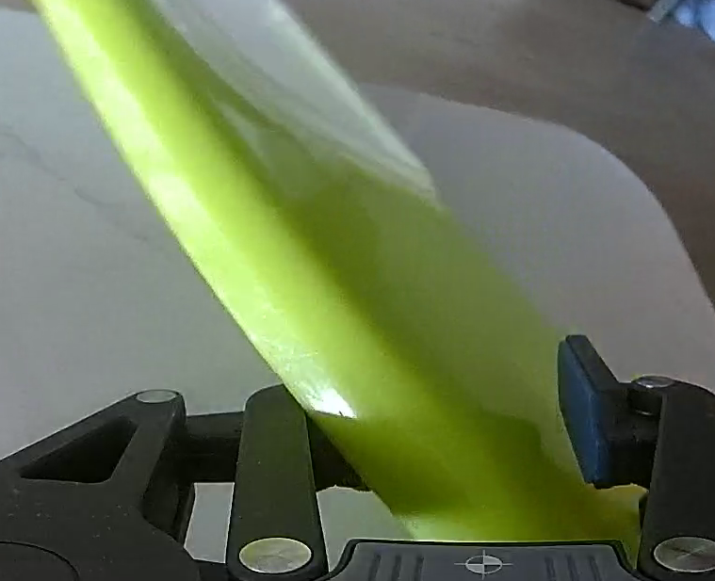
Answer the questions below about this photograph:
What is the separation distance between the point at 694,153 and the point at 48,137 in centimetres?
152.3

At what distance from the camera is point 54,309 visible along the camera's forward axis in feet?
0.828

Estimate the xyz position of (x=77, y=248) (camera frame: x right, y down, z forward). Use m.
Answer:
(-0.111, -0.013, 0.266)

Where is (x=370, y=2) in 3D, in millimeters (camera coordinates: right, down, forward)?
(14, -513, 1205)

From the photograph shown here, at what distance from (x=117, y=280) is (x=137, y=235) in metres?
0.022

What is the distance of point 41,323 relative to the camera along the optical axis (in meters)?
0.247

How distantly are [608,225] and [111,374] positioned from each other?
33.0cm

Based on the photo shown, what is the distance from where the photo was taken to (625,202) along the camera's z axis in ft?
1.554

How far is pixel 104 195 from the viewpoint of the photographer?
0.282 metres

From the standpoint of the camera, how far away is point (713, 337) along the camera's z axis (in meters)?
0.433

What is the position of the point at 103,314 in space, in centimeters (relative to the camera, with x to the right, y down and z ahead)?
(-9.8, 1.2, 26.2)

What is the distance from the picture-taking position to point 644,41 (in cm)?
169.7

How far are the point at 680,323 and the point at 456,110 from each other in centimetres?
20.2

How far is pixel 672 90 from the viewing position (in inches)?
63.53

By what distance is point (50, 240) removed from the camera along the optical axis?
260mm

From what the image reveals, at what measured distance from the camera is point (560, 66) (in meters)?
1.397
